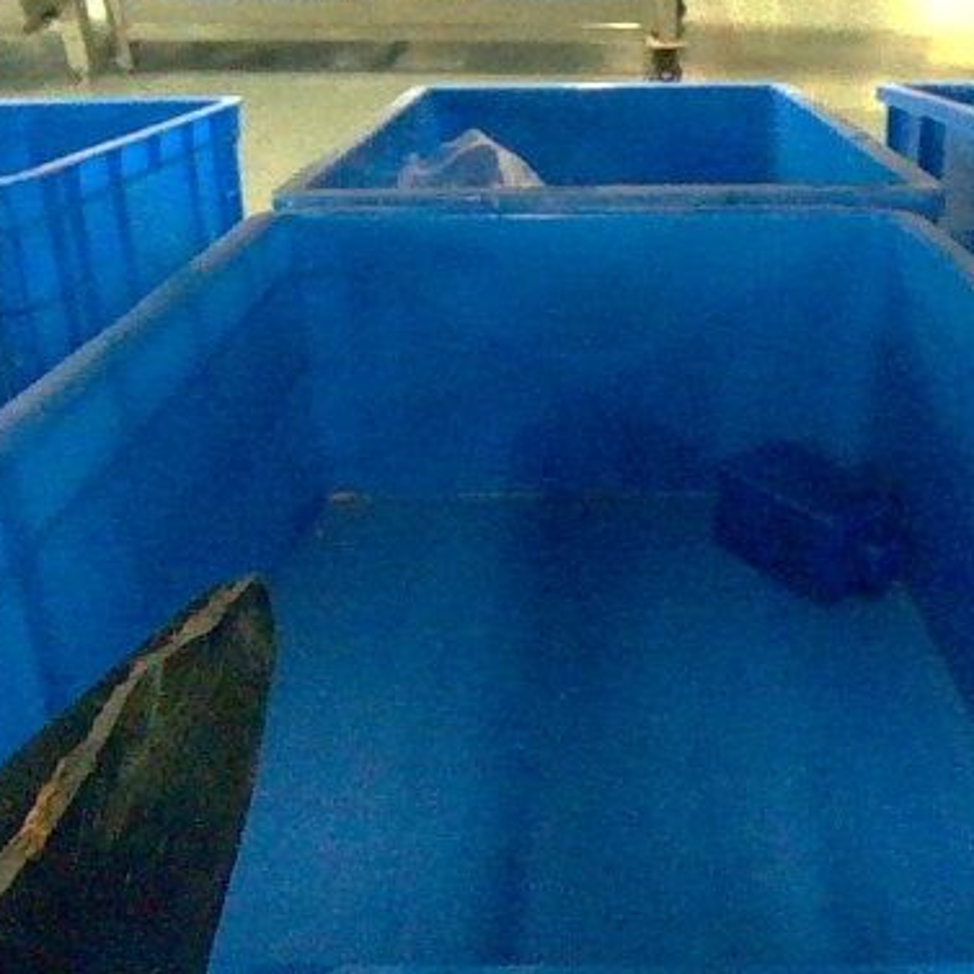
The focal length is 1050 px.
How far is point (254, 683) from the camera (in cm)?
9.6
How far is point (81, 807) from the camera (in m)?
0.07
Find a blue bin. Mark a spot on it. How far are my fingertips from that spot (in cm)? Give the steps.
Where the fingertips would meet: pixel (696, 610), depth: about 10.0 cm
Blue bin: pixel (802, 153), depth: about 82.3 cm
Ahead = object depth - fingertip depth = 82.3 - 10.0 = 72.3 cm
Right of the fingertips: about 14.6 cm
Down from the fingertips: about -19.8 cm
Total distance = sqrt(ahead^2 + right^2 + down^2) = sqrt(72.3^2 + 14.6^2 + (-19.8)^2) = 76.4 cm
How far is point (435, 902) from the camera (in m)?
0.34
